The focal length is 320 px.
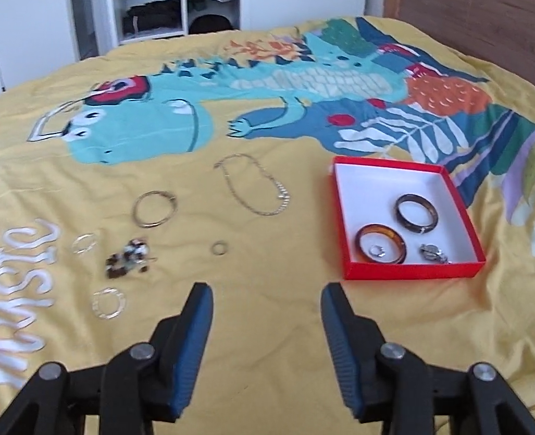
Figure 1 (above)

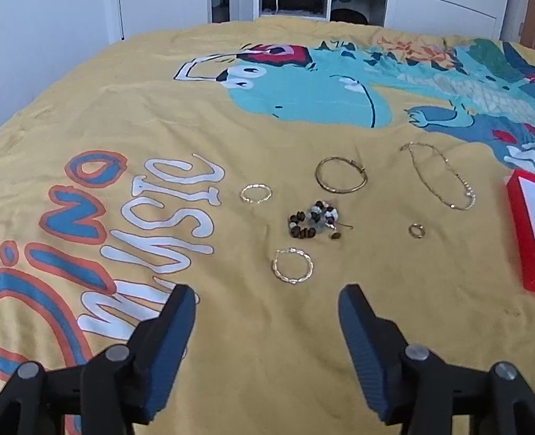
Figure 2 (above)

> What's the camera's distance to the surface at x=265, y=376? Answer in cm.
23.1
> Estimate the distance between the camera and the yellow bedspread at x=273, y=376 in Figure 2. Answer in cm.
23.1
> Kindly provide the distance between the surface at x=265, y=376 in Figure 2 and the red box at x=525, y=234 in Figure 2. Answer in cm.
36.2
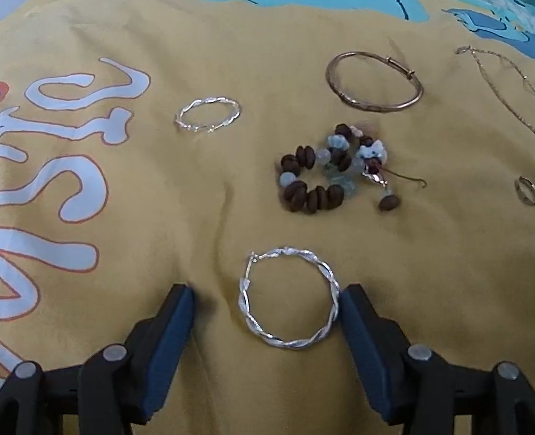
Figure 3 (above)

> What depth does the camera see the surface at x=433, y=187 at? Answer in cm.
14.6
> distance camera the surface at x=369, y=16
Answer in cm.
26.0
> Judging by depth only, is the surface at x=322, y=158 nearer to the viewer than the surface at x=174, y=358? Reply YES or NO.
NO
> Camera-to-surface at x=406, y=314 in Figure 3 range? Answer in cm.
10.8
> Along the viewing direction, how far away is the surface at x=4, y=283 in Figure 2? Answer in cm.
26.2
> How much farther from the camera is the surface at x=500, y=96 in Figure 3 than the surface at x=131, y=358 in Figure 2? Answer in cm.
12.8
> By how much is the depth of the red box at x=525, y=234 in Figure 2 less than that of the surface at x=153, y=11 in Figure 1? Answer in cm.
104.7
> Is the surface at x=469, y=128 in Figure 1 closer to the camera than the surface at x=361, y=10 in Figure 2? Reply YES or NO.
YES
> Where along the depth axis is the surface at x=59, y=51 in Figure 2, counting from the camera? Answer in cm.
141.5
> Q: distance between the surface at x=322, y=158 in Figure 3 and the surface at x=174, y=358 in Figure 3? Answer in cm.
11.0
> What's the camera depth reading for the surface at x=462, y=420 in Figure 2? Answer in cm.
19.1
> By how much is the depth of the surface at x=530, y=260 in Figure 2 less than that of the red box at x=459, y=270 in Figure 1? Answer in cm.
7.4
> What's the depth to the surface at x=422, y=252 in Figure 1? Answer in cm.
41.3
